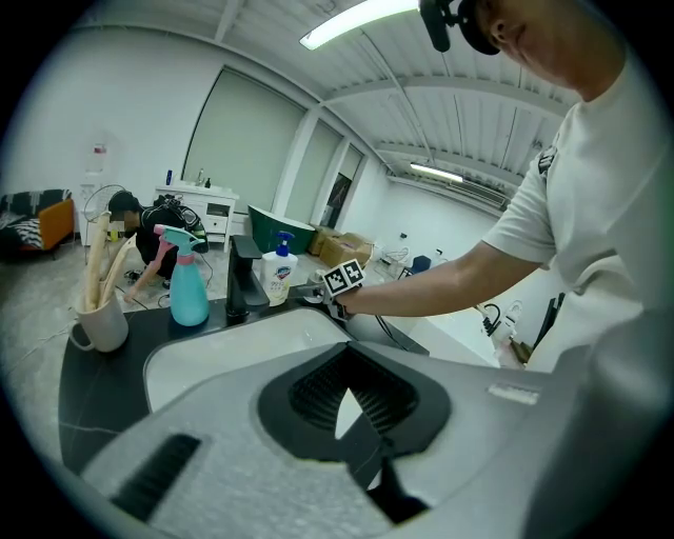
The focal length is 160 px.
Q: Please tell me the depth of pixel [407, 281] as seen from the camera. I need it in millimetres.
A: ~339 millimetres
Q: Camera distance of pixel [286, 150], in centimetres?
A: ~240.2 centimetres
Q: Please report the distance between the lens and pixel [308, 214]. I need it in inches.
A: ~135.0 inches
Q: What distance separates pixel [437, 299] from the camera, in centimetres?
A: ~29.2 centimetres
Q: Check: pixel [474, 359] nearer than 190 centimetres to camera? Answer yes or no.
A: yes
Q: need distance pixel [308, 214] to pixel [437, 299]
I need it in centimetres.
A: ~350.4 centimetres
